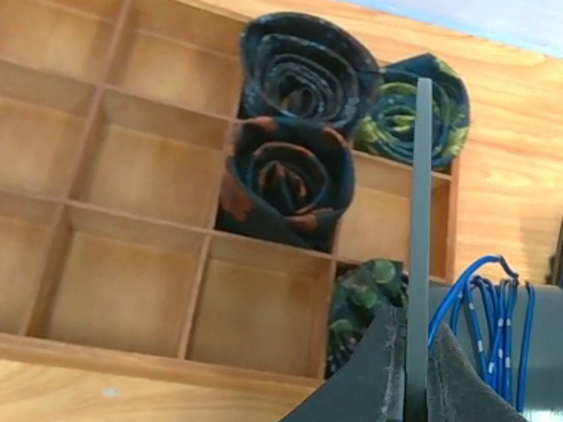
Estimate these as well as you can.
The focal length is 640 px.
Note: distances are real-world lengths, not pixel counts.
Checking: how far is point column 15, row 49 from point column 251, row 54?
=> Around 16.0 centimeters, point to point.
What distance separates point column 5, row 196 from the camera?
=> Looks like 41.7 centimeters.
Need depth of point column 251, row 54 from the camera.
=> 46.9 centimeters.
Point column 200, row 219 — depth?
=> 47.1 centimeters, roughly.
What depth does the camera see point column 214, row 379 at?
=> Looks like 40.5 centimeters.
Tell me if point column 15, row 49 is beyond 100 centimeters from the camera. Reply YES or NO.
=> NO
